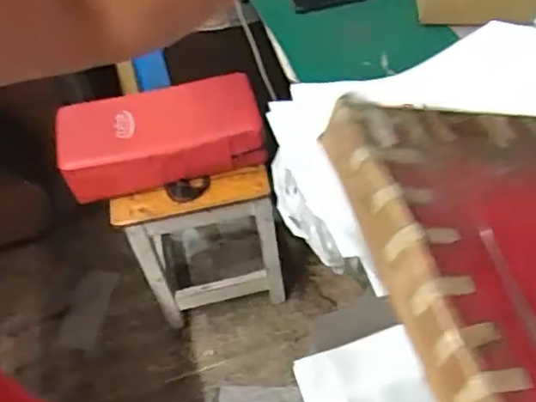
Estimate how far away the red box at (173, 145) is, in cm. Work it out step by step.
Endpoints: (56, 158), (262, 118)
True size ≈ 44.1 cm
Apparent size = √((262 − 56)² + (158 − 118)²) = 210 px
Focal length ≈ 610 px
Distance = focal length × true size ÷ apparent size = 610 × 44.1 ÷ 210 = 128.1 cm
